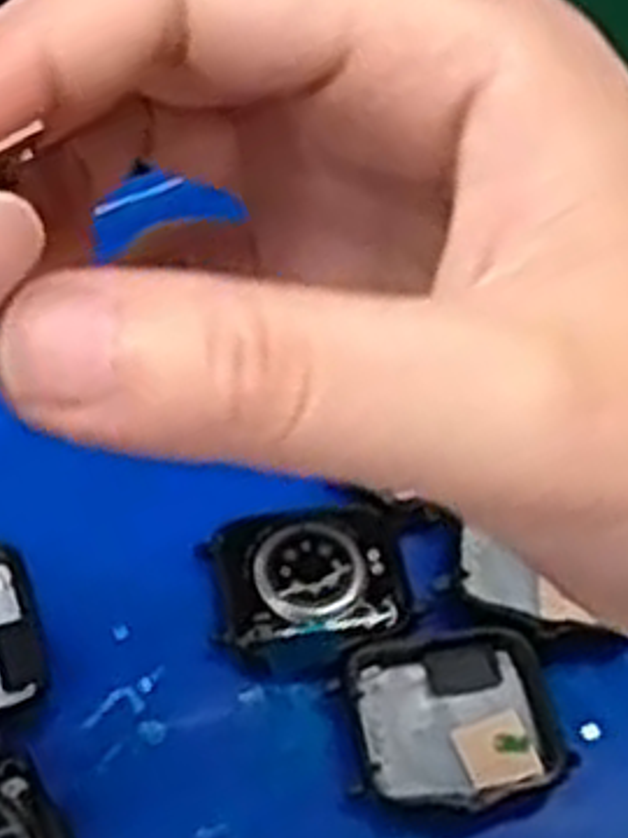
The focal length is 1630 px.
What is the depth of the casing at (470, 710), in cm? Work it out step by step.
Edges: (349, 722), (557, 722)
Physical size ~ 4.5 cm
Apparent size = 557 - 349 = 208 px
Depth = focal length * physical size / apparent size = 1630 * 4.5 / 208 = 35.3 cm
